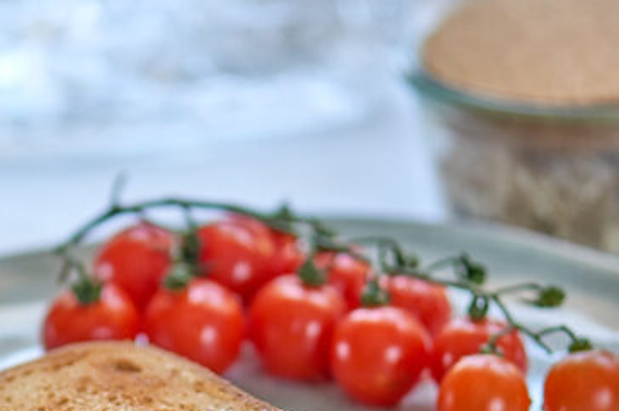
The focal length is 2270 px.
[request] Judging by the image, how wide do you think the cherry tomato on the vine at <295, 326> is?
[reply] 1.1 inches
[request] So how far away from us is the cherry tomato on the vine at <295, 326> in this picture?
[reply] 23.9 inches
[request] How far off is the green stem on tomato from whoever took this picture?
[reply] 24.7 inches
